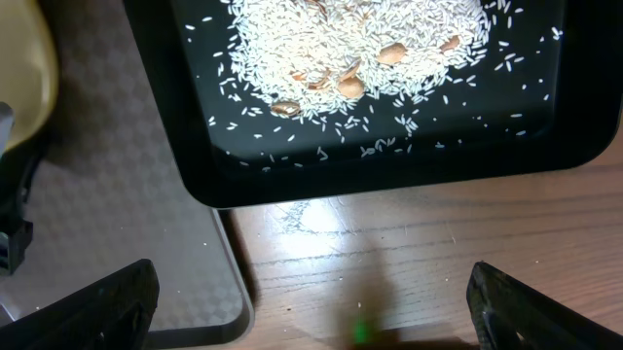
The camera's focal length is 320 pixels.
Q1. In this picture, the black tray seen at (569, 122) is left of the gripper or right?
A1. Right.

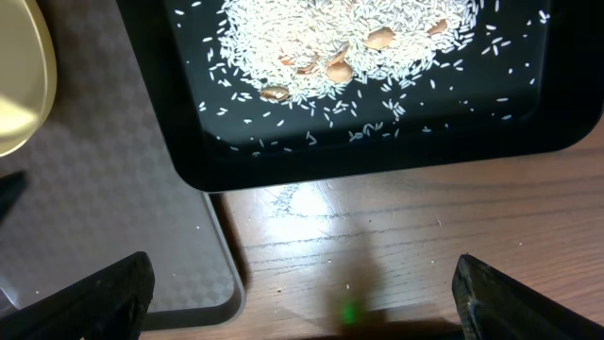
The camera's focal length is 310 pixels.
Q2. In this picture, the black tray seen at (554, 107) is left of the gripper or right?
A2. Right.

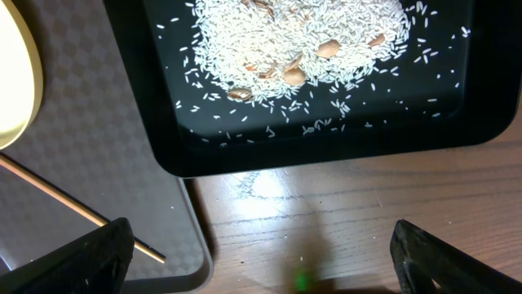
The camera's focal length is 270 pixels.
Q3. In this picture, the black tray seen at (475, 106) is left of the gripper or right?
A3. Right.

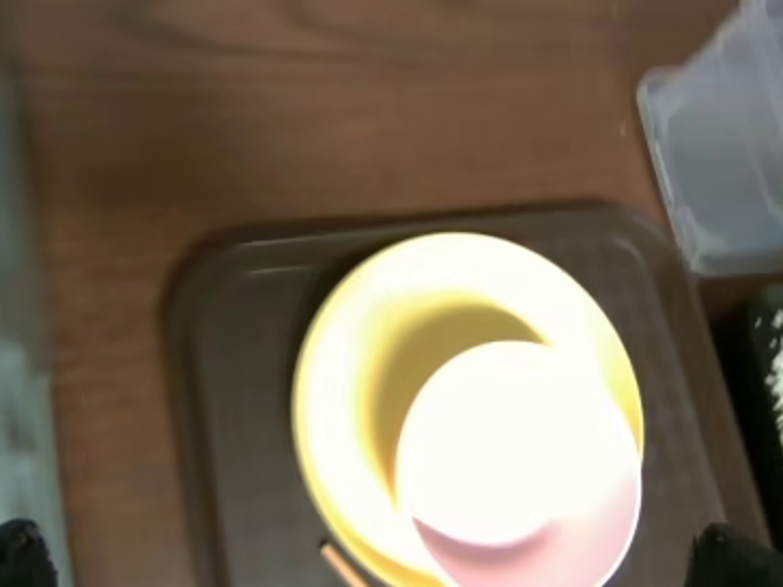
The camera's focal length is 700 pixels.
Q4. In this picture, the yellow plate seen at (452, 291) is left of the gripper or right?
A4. Right.

